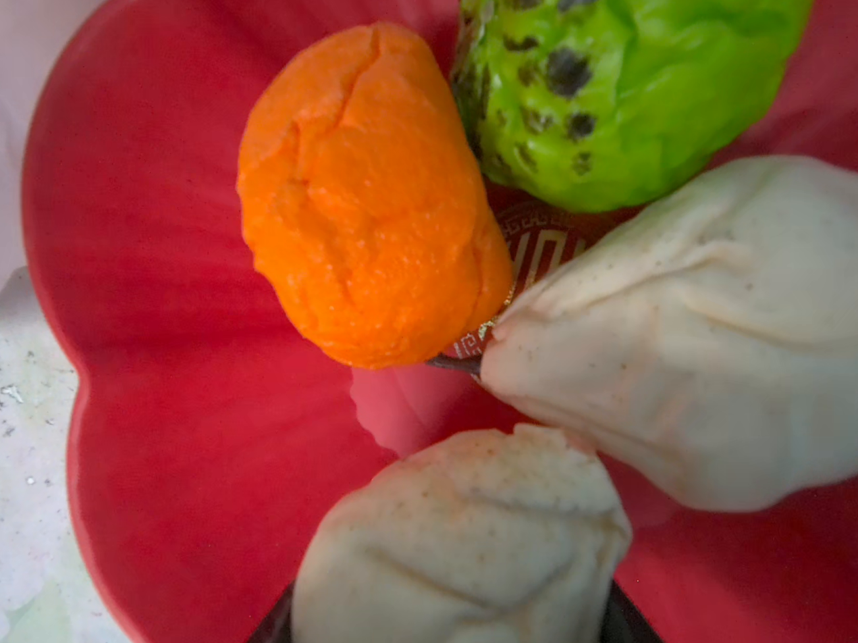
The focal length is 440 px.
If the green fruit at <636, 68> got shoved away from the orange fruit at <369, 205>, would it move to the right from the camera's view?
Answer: yes
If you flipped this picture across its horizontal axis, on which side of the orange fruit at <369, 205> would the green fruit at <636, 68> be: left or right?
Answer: right
